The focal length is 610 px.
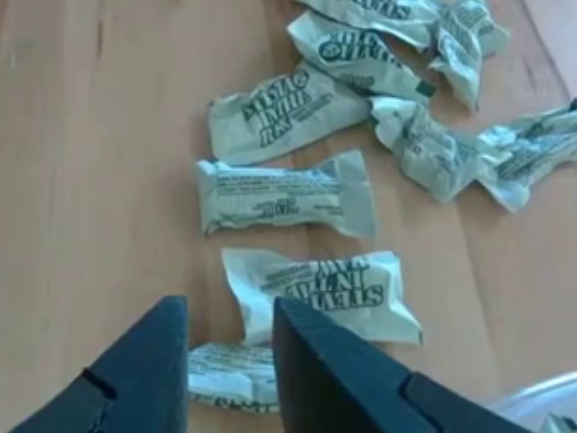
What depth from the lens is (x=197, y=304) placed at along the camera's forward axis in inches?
7.20

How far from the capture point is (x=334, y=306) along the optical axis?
0.619 ft

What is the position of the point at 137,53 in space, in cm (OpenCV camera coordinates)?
(-5.5, -5.9, 21.5)

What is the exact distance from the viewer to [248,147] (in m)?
0.205

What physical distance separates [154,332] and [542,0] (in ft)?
0.802

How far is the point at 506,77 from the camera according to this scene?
0.249 meters

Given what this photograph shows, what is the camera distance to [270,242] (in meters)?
0.197

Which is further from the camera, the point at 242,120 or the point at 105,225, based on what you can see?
the point at 242,120

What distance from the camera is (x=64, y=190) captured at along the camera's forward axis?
188 mm

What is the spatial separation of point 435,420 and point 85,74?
178 mm

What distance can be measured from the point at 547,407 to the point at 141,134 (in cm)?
15.2

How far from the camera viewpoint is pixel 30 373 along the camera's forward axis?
0.163 m

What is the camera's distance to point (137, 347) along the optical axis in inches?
3.15

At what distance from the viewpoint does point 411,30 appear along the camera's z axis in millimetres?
237

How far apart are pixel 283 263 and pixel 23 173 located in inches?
3.46

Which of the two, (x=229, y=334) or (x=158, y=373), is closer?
(x=158, y=373)

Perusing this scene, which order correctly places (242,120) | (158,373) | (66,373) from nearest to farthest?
(158,373) < (66,373) < (242,120)

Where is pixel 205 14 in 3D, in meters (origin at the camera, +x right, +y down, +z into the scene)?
(-0.032, -0.076, 0.229)

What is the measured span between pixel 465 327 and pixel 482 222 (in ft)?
0.125

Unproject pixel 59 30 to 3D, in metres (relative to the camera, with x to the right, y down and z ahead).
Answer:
(-0.083, -0.067, 0.211)

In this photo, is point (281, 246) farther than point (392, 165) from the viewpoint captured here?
No

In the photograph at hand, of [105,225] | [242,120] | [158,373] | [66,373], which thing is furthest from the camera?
[242,120]

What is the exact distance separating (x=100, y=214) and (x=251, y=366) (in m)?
0.067
